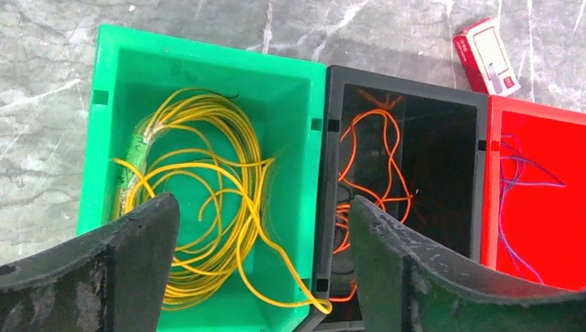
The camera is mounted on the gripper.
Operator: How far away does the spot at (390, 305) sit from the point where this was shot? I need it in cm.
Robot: approx. 9.6 cm
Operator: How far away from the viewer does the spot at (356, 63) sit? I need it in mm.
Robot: approx. 321 mm
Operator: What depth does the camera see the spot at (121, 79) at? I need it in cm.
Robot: approx. 19.3 cm
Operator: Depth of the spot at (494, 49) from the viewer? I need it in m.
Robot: approx. 0.353 m
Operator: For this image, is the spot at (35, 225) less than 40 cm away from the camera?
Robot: yes
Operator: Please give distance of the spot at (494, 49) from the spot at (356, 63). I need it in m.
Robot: approx. 0.133 m
